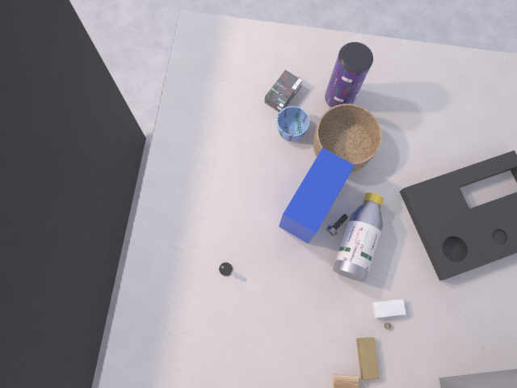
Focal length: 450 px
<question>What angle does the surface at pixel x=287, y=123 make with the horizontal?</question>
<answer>roughly 1°</answer>
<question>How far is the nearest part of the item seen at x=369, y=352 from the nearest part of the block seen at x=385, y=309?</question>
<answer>roughly 0.03 m</answer>
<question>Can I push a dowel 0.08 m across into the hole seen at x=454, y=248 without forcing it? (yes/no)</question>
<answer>no</answer>
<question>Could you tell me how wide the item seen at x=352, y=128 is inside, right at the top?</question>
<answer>roughly 0.10 m</answer>
